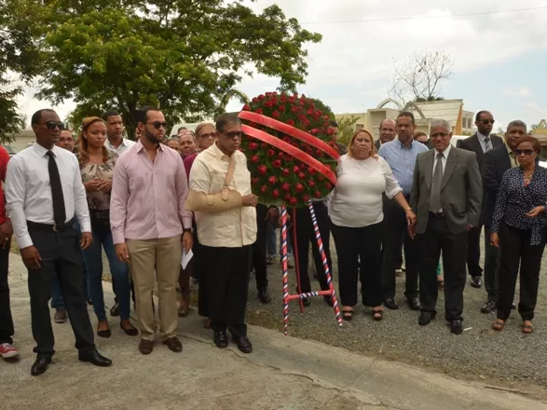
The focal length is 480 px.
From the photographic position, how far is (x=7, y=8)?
1662 centimetres

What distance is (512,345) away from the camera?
4.25m

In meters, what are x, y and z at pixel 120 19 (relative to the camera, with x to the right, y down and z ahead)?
(-5.81, -7.07, 18.25)

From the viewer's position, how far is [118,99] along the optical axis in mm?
19761

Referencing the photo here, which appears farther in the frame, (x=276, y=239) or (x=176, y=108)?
(x=176, y=108)

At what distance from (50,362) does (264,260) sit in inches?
97.7

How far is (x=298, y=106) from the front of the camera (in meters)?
4.62

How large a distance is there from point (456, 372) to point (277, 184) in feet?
7.12

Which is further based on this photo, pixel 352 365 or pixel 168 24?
pixel 168 24

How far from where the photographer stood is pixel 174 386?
3.50 metres

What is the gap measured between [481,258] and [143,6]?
18970 mm

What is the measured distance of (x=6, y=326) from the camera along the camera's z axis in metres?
4.05

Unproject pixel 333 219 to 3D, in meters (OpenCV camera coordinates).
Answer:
(0.62, 0.15, 4.98)

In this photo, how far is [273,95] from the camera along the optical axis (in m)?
4.61

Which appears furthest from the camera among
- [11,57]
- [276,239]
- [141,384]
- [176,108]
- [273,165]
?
[176,108]

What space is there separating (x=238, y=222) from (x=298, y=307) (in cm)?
168

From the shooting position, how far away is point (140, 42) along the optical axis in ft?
57.5

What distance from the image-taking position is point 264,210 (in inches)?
217

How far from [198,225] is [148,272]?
0.59 m

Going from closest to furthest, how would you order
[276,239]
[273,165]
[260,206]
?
[273,165] < [260,206] < [276,239]

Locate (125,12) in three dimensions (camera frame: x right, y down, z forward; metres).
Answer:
(-6.16, -8.00, 19.97)

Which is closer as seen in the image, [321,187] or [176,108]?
[321,187]

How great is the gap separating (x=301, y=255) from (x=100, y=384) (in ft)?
8.39
